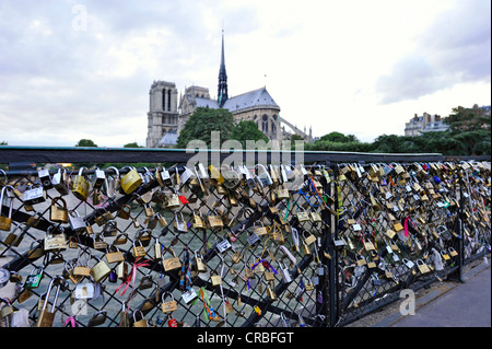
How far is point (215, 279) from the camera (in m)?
1.74
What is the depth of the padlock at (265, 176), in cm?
187.2
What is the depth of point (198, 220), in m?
1.68
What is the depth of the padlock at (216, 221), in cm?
172.0
